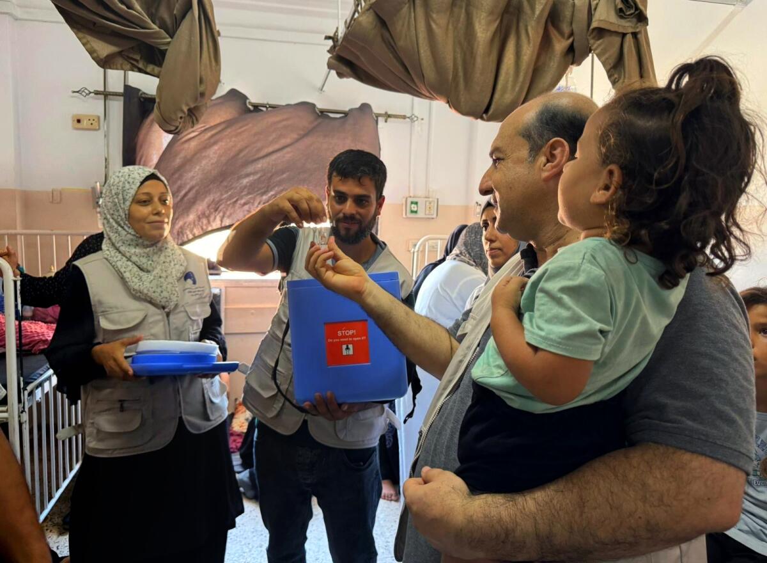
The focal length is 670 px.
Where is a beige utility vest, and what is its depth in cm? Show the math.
Position in the image: (268, 355)
Opposite edges: (315, 439), (318, 230)
Size in pixels = √((318 - 315)² + (439 - 230)²) = 209 px
Real size ≈ 58.6 cm
Distance = focal length · real size / size in pixels = 670 · 58.6 / 209 = 187.9 cm
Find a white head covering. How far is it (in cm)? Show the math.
Position in the image: (135, 250)
Opposite edges: (114, 173), (167, 310)
Size in pixels = √((167 - 114)² + (310 - 173)²) = 147 px
Real size ≈ 42.8 cm
Distance = focal length · real size / size in pixels = 670 · 42.8 / 147 = 195.1 cm
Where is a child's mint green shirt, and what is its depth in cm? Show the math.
Position in the image: (588, 320)
Opposite edges: (493, 390), (662, 264)
Size in pixels = √((662 - 493)² + (390 - 264)²) = 211 px
Real size ≈ 32.4 cm
Distance = focal length · real size / size in pixels = 670 · 32.4 / 211 = 102.9 cm
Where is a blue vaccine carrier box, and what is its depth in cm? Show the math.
Position in the image: (342, 345)
Opposite edges: (291, 281), (385, 399)
Size in pixels = √((385 - 291)² + (399 - 281)²) = 151 px
Real size ≈ 38.2 cm
Distance = focal length · real size / size in pixels = 670 · 38.2 / 151 = 169.5 cm
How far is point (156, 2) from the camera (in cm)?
185.9
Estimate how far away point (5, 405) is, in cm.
227.6
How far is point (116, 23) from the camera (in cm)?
179.2
